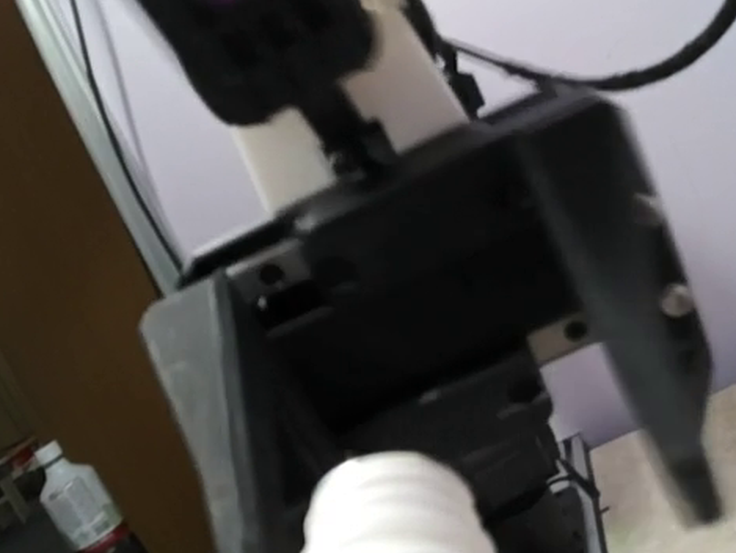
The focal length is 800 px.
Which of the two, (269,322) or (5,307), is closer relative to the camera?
(269,322)

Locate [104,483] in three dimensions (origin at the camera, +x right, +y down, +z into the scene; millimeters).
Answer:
(-366, 287, 1072)

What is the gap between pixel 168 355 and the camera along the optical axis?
0.15 m

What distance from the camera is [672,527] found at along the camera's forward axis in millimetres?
557

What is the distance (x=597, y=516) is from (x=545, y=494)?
7.5 centimetres

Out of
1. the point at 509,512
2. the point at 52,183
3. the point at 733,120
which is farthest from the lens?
the point at 52,183

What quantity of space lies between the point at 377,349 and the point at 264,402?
0.03m

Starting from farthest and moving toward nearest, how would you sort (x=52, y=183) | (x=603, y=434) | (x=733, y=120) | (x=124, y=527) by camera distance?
(x=52, y=183), (x=124, y=527), (x=603, y=434), (x=733, y=120)

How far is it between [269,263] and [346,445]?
0.146 feet

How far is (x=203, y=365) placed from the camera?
0.474ft

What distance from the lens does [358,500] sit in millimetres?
99

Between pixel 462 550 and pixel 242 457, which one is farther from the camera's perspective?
pixel 242 457

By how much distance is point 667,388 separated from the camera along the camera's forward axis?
4.18 inches

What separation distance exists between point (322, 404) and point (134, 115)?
2.261 feet

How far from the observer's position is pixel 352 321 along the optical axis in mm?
170

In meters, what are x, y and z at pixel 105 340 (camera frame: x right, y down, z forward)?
(-0.343, 0.084, 1.025)

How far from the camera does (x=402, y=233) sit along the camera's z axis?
0.526 feet

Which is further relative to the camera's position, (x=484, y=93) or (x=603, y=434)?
(x=603, y=434)

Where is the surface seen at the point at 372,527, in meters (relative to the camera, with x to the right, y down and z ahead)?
(0.000, 0.030, 0.095)

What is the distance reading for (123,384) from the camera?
102.0cm

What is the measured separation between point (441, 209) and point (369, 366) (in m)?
0.04

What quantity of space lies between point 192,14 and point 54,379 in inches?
41.15

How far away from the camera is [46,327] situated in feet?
3.54
